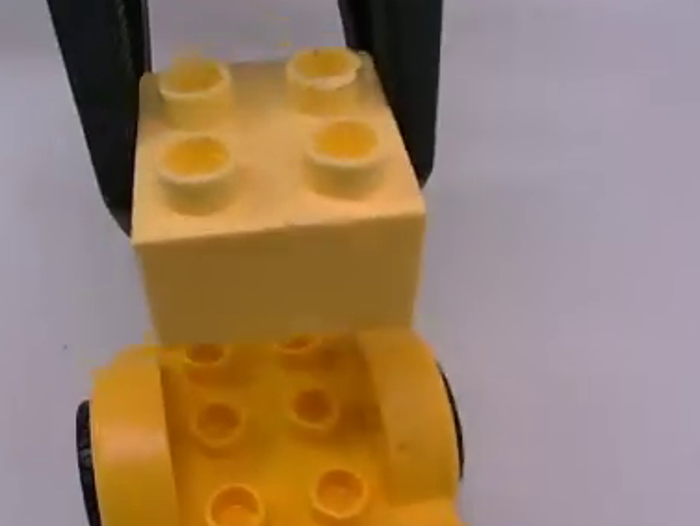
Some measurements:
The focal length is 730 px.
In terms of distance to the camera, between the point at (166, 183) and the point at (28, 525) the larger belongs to the point at (28, 525).
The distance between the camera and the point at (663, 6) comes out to 30.1 centimetres.
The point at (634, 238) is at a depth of 19.6 centimetres.
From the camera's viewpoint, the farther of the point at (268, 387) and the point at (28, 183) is the point at (28, 183).
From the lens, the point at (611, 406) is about 15.6 centimetres away.
